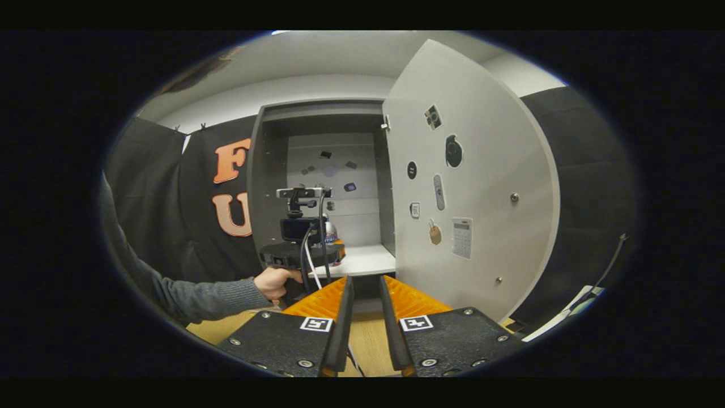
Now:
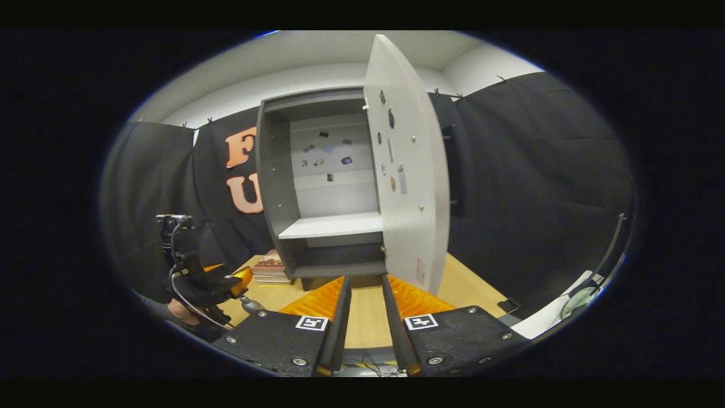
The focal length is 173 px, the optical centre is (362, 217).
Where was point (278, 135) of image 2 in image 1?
[274, 152]
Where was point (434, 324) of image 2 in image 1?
on the gripper
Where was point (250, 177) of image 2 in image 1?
[239, 196]
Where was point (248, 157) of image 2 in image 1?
[238, 174]
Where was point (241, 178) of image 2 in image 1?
[228, 196]
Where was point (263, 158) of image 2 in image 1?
[255, 176]
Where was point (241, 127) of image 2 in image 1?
[234, 138]
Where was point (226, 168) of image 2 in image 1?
[213, 183]
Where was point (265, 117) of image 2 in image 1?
[262, 128]
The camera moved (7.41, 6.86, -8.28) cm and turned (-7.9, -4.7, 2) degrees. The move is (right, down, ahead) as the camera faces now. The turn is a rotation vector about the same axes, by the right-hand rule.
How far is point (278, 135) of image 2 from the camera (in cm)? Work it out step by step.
Match in image 1: (274, 152)
Lens distortion: too large to triangulate
Estimated depth ≈ 57.0 cm
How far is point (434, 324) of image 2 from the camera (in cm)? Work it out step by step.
Match in image 1: it moves with the camera, so can't triangulate
Estimated depth ≈ 6.1 cm
